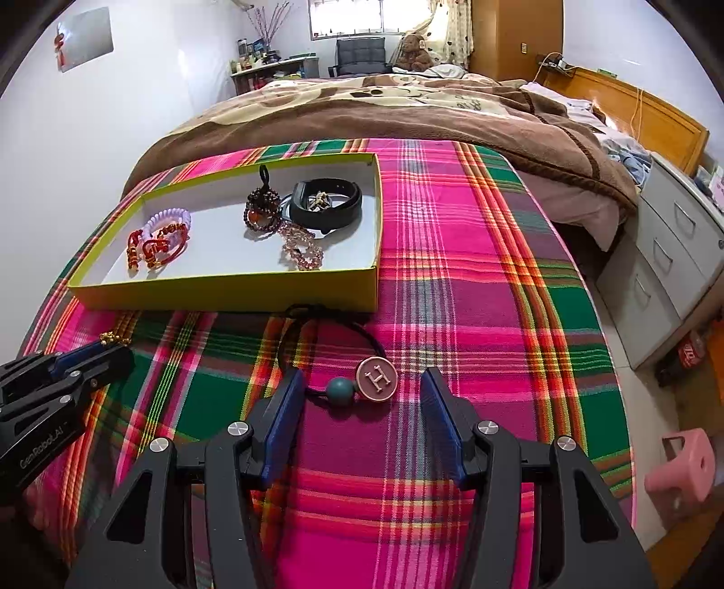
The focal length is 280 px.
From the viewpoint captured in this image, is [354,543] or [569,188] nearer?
[354,543]

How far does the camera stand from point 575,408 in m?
0.10

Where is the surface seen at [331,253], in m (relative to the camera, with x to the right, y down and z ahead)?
(-0.019, -0.034, 0.183)

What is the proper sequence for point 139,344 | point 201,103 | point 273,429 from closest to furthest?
point 273,429, point 139,344, point 201,103

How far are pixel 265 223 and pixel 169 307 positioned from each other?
0.315 feet

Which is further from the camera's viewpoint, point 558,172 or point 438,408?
point 558,172

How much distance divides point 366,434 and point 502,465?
0.07 meters

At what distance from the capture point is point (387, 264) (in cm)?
17.5

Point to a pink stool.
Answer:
(679,467)

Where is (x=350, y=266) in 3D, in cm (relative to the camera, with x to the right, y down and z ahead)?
(-0.6, -2.3, 17.4)

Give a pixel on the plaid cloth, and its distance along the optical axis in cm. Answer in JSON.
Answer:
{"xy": [475, 281], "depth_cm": 16.1}

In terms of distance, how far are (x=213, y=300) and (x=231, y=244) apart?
7.0 centimetres

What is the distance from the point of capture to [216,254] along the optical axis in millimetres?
193

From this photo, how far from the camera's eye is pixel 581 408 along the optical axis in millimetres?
103

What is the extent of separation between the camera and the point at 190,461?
0.205 ft

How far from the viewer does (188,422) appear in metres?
0.12

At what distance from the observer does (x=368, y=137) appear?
0.57 metres

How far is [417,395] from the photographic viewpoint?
0.12 meters

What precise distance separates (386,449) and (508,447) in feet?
0.18

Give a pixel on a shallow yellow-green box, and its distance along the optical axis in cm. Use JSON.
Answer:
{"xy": [226, 297], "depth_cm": 14.4}
